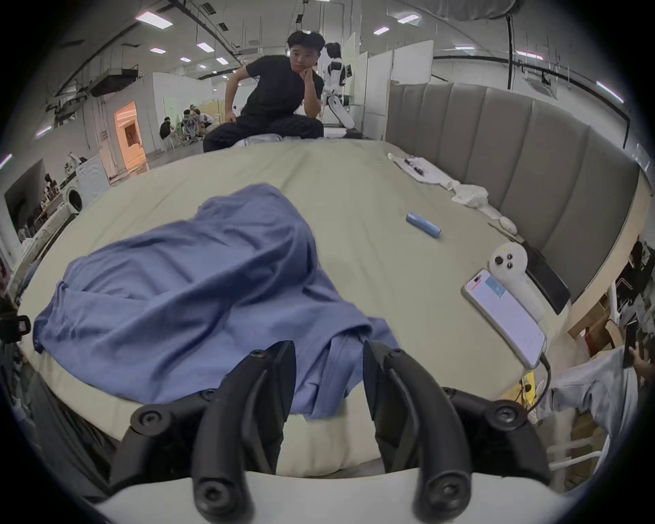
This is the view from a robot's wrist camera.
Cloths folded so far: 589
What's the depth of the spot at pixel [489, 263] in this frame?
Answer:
Roughly 24.1 cm from the viewpoint.
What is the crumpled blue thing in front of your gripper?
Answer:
It is a piece of blue cloth, possibly a garment or a pillowcase.
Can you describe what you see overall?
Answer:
A bed with a pale fitted sheet and a grey padded headboard fills most of the view, with a crumpled blue cloth and a few small items lying on it. A person in black sits at the far side, resting their chin on one hand. Behind them is a large indoor space with ceiling lights and more people in the distance.
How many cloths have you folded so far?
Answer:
589 cloths
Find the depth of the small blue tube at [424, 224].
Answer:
The camera is 30.1 cm from the small blue tube at [424, 224].
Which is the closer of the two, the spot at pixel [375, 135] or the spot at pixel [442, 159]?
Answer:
The spot at pixel [442, 159] is nearer the lens.
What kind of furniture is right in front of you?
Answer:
A bed
